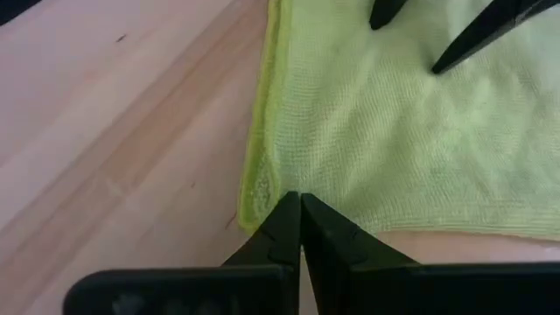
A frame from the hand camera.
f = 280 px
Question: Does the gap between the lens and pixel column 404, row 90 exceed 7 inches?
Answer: Nope.

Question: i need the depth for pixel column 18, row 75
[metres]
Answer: Its depth is about 0.117 metres.

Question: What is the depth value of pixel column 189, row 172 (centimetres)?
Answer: That's 11.2 centimetres.

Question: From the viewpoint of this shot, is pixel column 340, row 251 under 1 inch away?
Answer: Nope.

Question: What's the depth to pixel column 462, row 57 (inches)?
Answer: It's 5.4 inches away.

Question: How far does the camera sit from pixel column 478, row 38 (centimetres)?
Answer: It's about 13.0 centimetres away.

